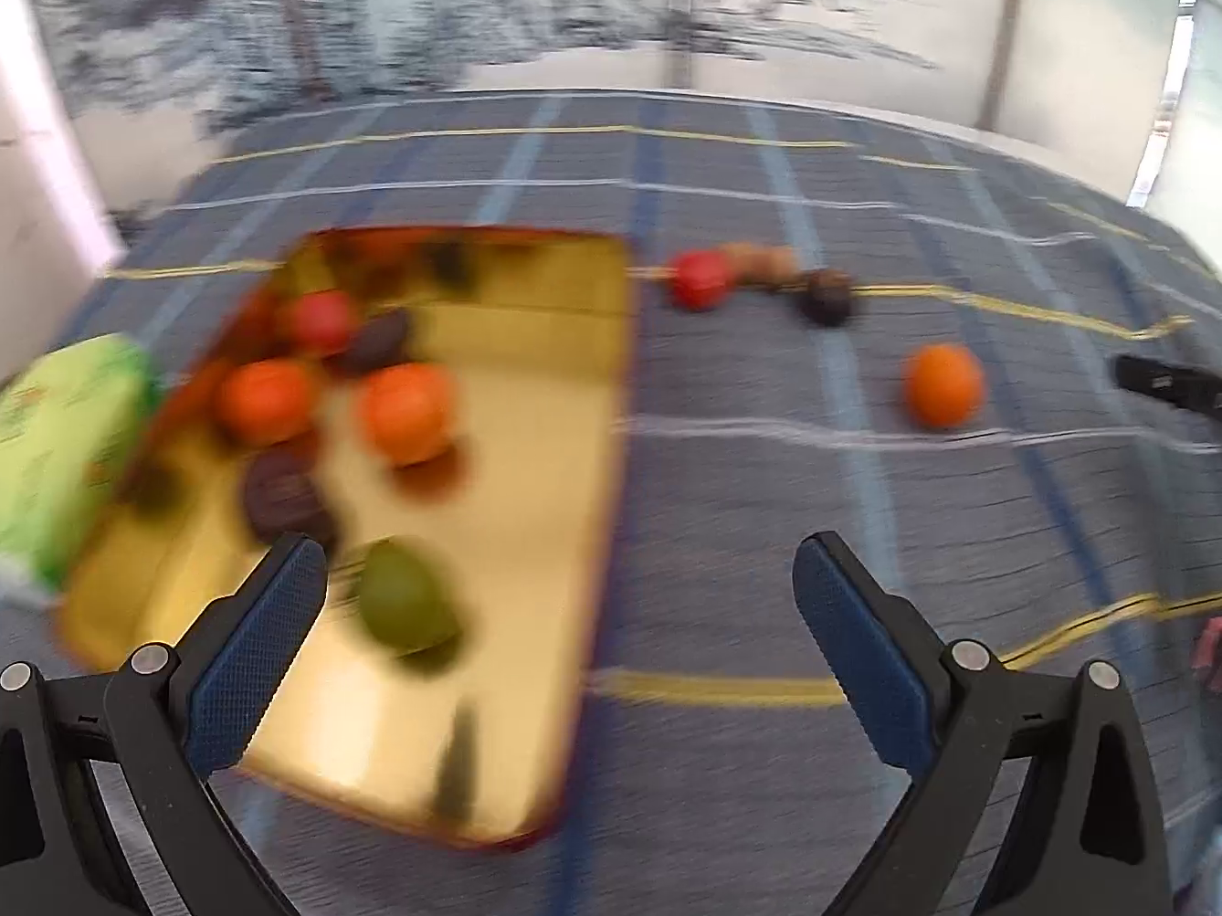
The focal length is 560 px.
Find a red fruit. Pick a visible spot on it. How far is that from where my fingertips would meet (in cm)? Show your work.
Where the fingertips would meet: pixel (560, 521), depth ≈ 13.1 cm
Red fruit: pixel (703, 271), depth ≈ 27.3 cm
Ahead = object depth - fingertip depth = 27.3 - 13.1 = 14.2 cm
Right of the fingertips ≈ 7.2 cm
Down from the fingertips ≈ -8.7 cm
Total distance = √(ahead² + right² + down²) = √(14.2² + 7.2² + (-8.7)²) = 18.1 cm
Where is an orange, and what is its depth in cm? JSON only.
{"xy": [942, 374], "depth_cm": 21.1}
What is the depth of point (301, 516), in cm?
18.5
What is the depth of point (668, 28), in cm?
62.1
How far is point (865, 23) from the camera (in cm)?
56.4
